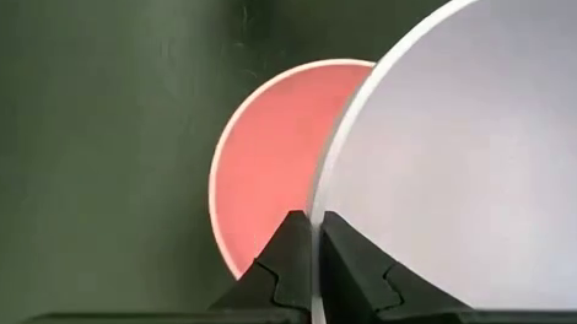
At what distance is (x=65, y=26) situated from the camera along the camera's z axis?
1.035ft

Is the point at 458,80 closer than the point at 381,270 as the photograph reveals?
No

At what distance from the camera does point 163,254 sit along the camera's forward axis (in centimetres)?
30.6

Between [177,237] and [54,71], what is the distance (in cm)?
16.4

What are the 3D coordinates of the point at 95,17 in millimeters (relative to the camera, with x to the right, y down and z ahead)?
(-160, -119, 322)

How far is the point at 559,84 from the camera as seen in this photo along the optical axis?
0.441ft

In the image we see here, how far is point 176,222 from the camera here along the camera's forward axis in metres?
0.312

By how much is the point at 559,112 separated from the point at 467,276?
0.066 m

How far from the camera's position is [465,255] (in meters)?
0.145

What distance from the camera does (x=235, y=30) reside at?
0.348 m

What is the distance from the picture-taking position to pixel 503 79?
5.15 inches

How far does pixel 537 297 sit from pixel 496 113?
71 mm

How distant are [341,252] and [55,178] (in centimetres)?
28.8

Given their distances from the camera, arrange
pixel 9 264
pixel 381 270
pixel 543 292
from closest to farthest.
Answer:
pixel 381 270 < pixel 543 292 < pixel 9 264

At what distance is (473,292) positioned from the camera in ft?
0.474

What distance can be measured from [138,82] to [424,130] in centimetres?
26.0

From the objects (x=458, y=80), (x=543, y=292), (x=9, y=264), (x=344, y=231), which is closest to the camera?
(x=344, y=231)

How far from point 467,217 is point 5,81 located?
0.333 metres

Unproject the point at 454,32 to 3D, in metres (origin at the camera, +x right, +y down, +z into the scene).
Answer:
(0.048, -0.038, 0.117)

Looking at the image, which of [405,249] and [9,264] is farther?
[9,264]

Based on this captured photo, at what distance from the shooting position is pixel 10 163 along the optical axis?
29.1 centimetres

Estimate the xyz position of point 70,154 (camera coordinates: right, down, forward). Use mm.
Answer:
(-169, -6, 302)

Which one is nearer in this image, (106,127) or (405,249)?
(405,249)
